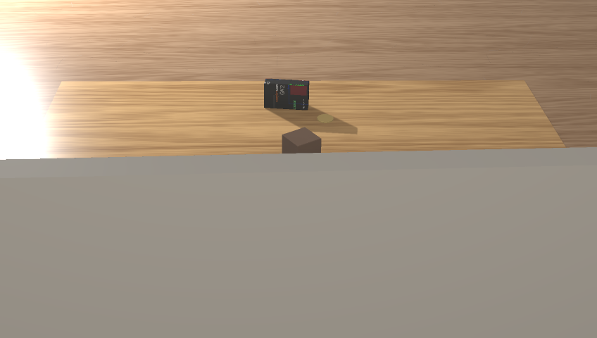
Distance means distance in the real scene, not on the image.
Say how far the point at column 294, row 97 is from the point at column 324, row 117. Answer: 48 millimeters
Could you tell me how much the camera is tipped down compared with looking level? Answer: 32 degrees
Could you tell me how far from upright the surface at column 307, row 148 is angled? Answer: 0 degrees
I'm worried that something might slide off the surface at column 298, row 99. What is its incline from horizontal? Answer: 90 degrees
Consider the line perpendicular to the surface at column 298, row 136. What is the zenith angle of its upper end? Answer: 0 degrees
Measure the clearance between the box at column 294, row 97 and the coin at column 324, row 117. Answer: 21 millimeters
